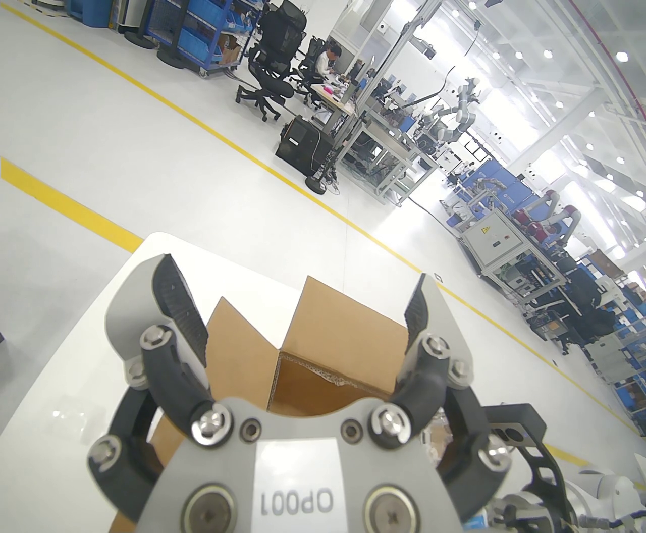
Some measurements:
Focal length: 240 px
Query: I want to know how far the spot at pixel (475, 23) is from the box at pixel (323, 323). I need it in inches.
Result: approximately 290.8 in
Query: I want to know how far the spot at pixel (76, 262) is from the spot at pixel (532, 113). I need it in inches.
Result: approximately 350.2 in
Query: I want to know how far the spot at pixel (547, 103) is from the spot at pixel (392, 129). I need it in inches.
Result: approximately 215.0 in
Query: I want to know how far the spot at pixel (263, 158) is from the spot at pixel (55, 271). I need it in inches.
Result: approximately 79.3 in
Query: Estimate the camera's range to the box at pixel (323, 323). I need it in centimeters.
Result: approximately 37.0 cm
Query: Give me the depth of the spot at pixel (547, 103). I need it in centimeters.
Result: approximately 543.3 cm
